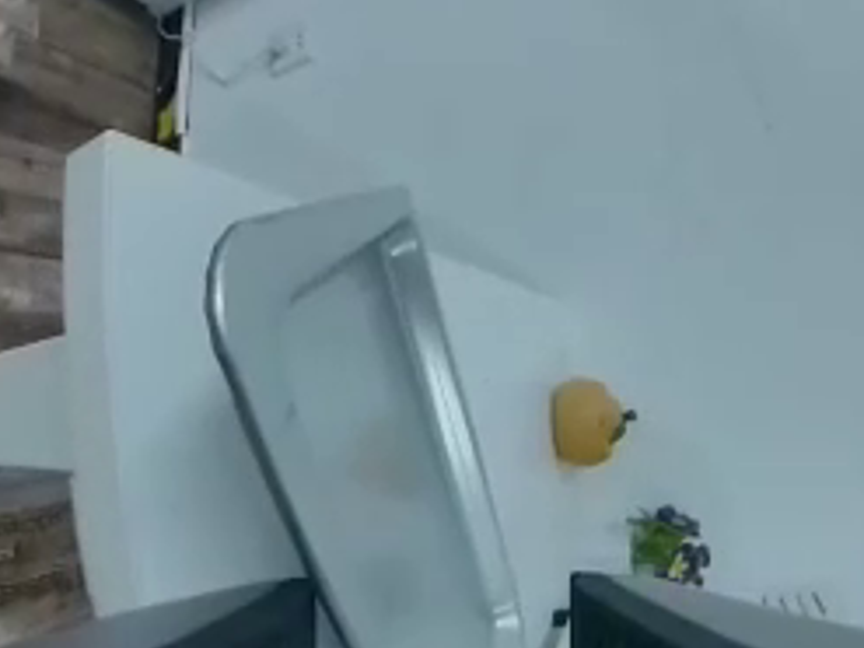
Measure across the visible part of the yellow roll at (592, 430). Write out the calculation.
Actual span ≈ 9.7 cm
Edges: (592, 380), (592, 467)
Span in pixels = 467 - 380 = 87 px
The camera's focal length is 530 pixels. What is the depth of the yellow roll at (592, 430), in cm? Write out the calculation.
Depth = focal length * actual span / span in pixels = 530 * 9.7 / 87 = 59.1 cm
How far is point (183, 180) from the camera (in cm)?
15.0
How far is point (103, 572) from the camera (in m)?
0.120
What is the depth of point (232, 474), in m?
0.156
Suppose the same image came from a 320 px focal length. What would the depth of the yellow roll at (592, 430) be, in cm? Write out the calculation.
Depth = focal length * actual span / span in pixels = 320 * 9.7 / 87 = 35.7 cm
